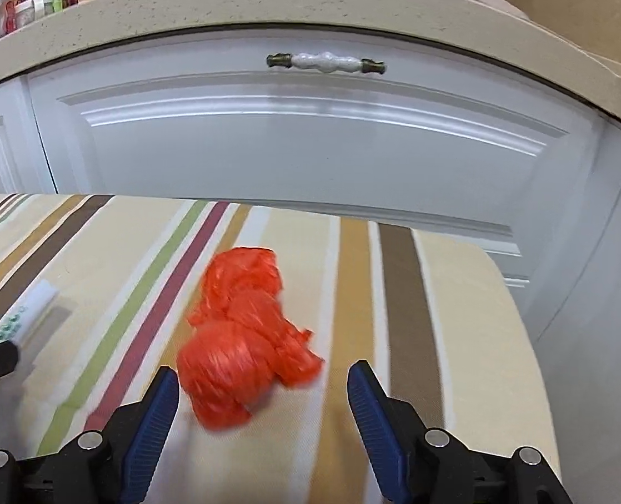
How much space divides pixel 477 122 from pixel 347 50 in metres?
0.174

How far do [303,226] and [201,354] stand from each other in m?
0.163

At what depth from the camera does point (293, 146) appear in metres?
0.380

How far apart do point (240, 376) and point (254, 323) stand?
24mm

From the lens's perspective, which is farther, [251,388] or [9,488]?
[251,388]

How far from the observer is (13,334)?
127 millimetres

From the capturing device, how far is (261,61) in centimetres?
31.5

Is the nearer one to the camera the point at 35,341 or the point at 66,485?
the point at 66,485

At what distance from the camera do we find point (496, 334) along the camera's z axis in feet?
0.631

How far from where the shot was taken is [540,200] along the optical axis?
412 millimetres

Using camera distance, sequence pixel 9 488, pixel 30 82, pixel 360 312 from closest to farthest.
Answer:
pixel 9 488 → pixel 360 312 → pixel 30 82

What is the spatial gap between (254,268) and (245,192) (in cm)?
25.9

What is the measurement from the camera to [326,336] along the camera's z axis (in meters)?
0.182

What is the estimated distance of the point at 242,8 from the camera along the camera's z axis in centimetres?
26.8

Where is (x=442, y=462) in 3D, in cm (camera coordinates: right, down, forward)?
(3.3, 4.8, 6.6)

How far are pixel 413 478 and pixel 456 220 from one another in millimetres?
426

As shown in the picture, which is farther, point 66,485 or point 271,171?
point 271,171

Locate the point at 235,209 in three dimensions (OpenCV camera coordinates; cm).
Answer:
(-6.3, -3.7, 28.4)

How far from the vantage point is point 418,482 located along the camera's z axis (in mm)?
65

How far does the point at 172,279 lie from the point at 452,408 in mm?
185

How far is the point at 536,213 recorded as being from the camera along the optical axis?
426 mm

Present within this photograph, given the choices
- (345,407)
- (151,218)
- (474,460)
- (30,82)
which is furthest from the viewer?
(30,82)

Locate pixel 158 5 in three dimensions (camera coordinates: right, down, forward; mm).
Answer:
(-140, -259, 255)
